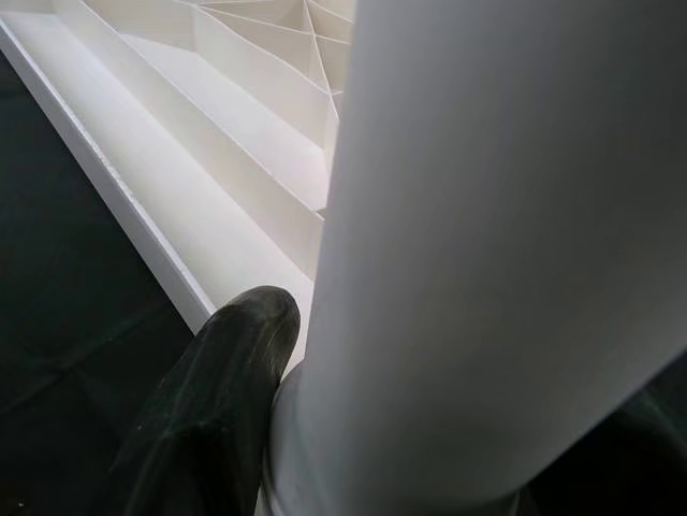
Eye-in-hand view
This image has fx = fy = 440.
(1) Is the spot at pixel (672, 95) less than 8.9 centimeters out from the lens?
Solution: Yes
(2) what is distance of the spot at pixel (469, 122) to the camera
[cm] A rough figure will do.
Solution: 5 centimeters, roughly.
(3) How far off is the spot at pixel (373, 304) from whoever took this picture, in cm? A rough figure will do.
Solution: Maybe 6 centimeters.
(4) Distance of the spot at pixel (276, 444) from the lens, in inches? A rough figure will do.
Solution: I'd estimate 3 inches.
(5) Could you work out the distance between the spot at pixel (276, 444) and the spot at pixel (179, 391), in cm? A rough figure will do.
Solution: Straight line: 2 centimeters.
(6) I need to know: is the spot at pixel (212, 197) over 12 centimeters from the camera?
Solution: Yes
